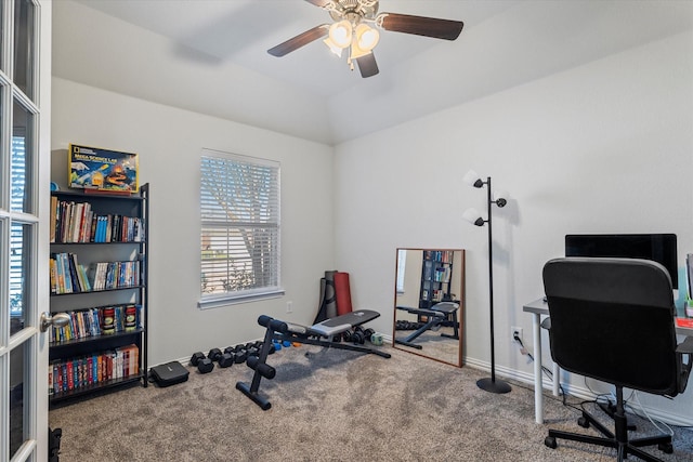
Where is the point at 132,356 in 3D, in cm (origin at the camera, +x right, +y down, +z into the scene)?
(-167, 98, 258)

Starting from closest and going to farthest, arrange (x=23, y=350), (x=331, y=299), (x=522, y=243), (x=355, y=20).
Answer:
(x=23, y=350) < (x=355, y=20) < (x=522, y=243) < (x=331, y=299)

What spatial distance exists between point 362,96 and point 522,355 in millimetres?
2852

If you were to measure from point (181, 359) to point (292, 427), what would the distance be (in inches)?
62.1

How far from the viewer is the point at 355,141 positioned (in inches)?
160

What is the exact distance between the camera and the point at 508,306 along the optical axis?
277 cm

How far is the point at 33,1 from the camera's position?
102 cm

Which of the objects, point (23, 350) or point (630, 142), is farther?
point (630, 142)

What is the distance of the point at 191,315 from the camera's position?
3.14 m

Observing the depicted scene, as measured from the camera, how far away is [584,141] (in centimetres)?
238

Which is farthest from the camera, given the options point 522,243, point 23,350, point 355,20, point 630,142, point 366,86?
point 366,86

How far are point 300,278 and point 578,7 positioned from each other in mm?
3445

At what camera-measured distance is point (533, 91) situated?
8.65ft

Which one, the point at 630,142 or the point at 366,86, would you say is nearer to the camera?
the point at 630,142

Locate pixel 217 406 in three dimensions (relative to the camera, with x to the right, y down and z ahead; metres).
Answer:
(-0.89, 1.21, 2.28)

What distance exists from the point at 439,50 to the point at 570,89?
104 cm

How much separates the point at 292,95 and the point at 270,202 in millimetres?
1196

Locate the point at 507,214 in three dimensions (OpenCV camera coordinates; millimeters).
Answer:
(1347, -136, 2766)

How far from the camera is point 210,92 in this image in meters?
3.09

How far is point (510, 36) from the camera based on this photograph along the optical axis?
2.42 m

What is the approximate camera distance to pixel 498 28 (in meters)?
2.42

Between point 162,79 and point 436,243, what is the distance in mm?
2878

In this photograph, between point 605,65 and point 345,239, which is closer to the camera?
point 605,65
